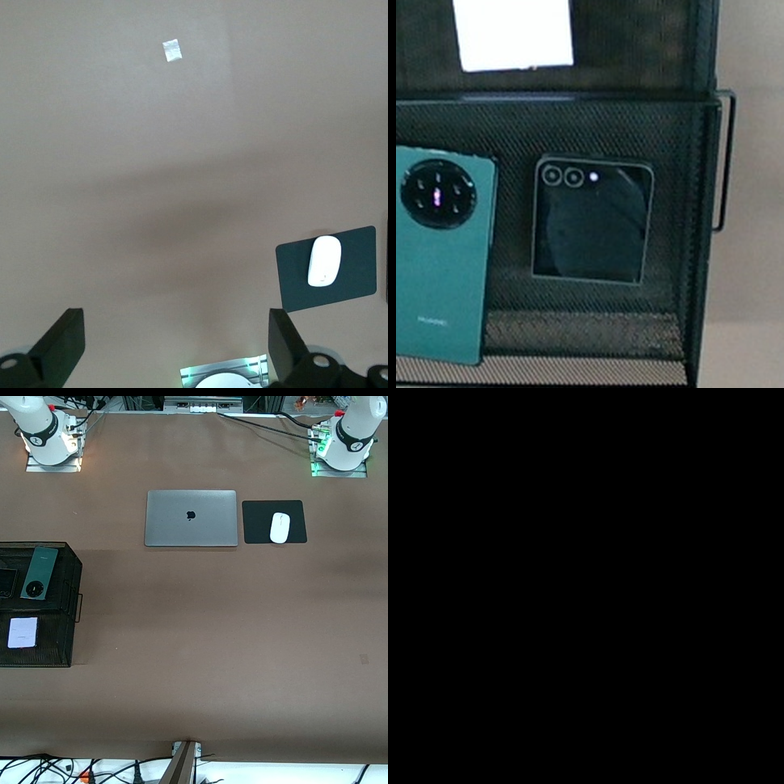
The estimated depth of the green phone located at [436, 253] from the camera is 41.9 centimetres.
Looking at the point at [405, 382] and the rack located at [515, 102], what sits nearer the lens is the rack located at [515, 102].
From the lens, the point at [482, 22] is about 41.5 centimetres away.
The depth of the point at [478, 99] is 36.8 centimetres.
